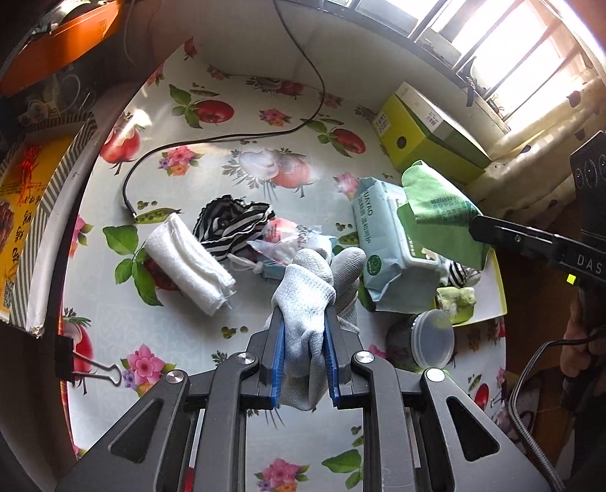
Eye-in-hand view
Q1. For this photo, is pixel (299, 336) or pixel (259, 276) closer to the camera?
A) pixel (259, 276)
B) pixel (299, 336)
A1. B

Q2. Pixel (202, 75) vs pixel (300, 313): is the first one nearer the camera?
A) No
B) Yes
A2. A

Q3. How far away does pixel (217, 99) sit from the point where this was shot?
A) 12.6 inches
B) 21.8 inches
C) 37.8 inches
A3. A

